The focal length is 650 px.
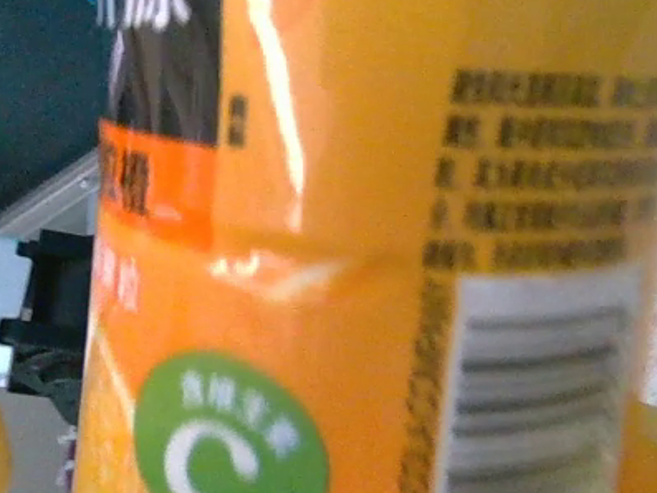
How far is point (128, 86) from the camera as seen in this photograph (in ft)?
0.194

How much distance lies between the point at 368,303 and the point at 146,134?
0.025m

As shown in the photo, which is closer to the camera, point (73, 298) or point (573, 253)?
point (573, 253)

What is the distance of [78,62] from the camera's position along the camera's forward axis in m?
0.575

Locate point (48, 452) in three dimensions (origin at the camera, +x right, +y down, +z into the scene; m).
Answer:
(-0.211, 0.155, 0.485)

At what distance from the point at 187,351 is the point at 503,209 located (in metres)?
0.030

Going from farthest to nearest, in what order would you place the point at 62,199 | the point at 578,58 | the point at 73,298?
the point at 62,199 > the point at 73,298 > the point at 578,58

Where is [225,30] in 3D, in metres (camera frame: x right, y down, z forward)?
(-0.009, -0.018, 0.052)

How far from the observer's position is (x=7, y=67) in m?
0.556

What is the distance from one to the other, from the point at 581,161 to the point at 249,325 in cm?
3.0

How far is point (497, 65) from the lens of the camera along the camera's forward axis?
0.160 ft

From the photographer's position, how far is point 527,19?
0.158 ft

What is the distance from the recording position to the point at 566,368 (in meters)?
0.060

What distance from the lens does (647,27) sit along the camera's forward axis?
0.170 feet

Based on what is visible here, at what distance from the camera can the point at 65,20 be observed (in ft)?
1.771

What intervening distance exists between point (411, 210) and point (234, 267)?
0.051 feet

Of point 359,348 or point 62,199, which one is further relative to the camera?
point 62,199

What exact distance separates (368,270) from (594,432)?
0.029 m

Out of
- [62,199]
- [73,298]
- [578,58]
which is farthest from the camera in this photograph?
[62,199]

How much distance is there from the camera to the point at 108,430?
66 mm

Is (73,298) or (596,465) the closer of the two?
(596,465)

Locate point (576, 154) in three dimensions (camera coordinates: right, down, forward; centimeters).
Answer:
(2.0, -0.7, 5.3)

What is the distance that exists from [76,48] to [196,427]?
584 mm
